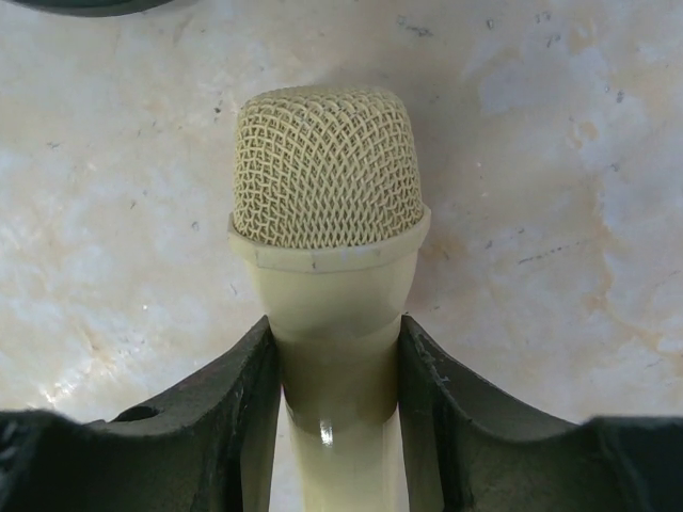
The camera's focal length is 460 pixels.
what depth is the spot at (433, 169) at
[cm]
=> Approximately 15.1 cm.
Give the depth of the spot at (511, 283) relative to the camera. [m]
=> Approximately 0.167 m.
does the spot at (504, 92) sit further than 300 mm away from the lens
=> No.
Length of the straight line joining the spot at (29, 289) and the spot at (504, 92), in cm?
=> Approximately 18.7 cm.
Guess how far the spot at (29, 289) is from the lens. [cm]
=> Approximately 18.1 cm.
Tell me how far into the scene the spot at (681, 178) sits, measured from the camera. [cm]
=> Approximately 14.8 cm.
